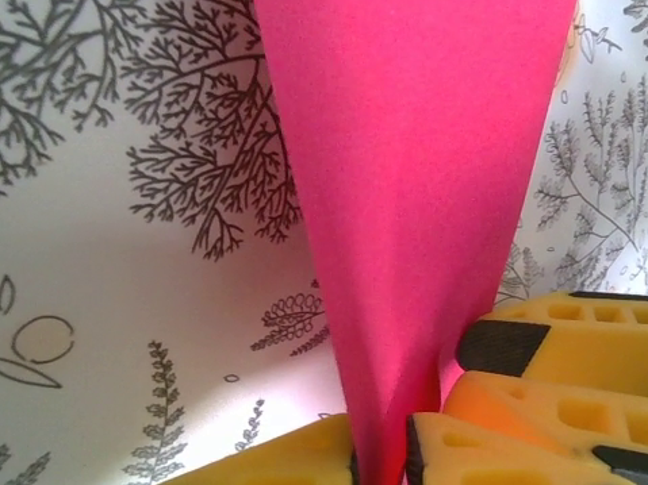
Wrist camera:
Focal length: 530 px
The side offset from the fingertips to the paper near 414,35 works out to 0.004 meters right.
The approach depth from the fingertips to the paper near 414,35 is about 0.026 meters.
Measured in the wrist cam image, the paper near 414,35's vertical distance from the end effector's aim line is 0.064 meters up.
